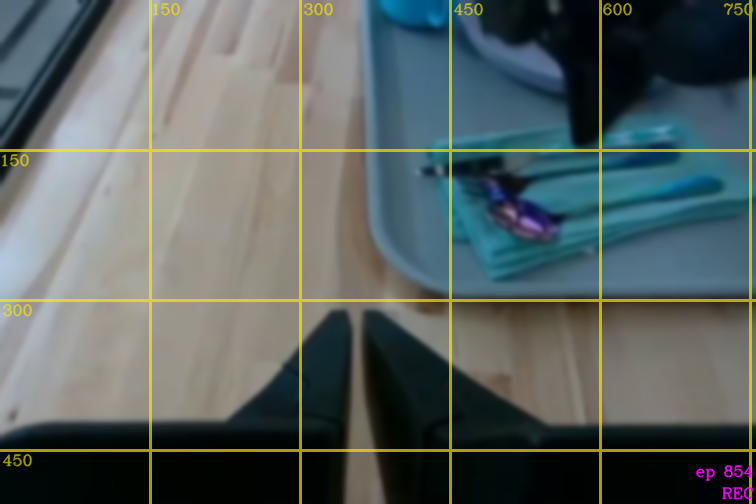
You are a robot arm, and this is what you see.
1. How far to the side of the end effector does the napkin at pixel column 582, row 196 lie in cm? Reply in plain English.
Centering the tool tip on the napkin at pixel column 582, row 196 calls for a sideways translation of 20.2cm to the right.
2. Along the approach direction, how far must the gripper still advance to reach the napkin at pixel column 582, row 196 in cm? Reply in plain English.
The forward offset of the napkin at pixel column 582, row 196 from the gripper's fingertips along the tool axis is 26.4cm.
